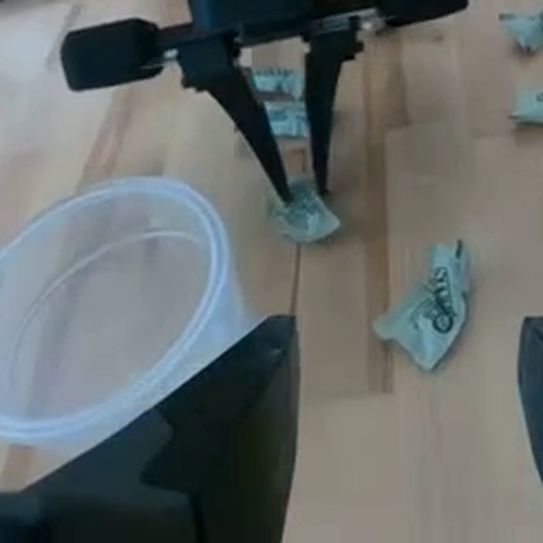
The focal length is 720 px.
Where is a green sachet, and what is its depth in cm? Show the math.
Location: (424, 318)
Endpoints: (405, 346), (469, 261)
Size in the image = √((469 - 405)² + (346 - 261)²) = 106 px
True size ≈ 4.5 cm
Distance = focal length × true size / size in the image = 720 × 4.5 / 106 = 30.6 cm
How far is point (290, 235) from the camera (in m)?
0.35
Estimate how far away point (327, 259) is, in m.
0.34
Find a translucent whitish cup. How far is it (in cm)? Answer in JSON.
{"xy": [102, 312], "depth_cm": 35.7}
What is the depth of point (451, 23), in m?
0.43
